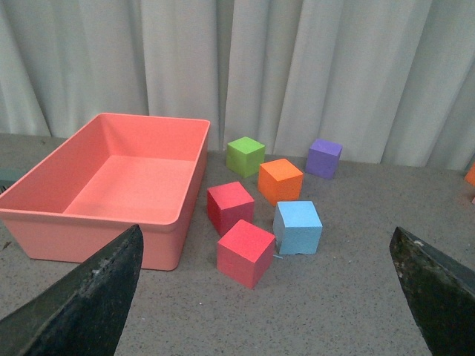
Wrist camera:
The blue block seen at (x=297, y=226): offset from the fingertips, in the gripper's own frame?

Right by 7.9 cm; down by 20.5 cm; forward by 26.3 cm

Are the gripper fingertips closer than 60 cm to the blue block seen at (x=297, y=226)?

Yes

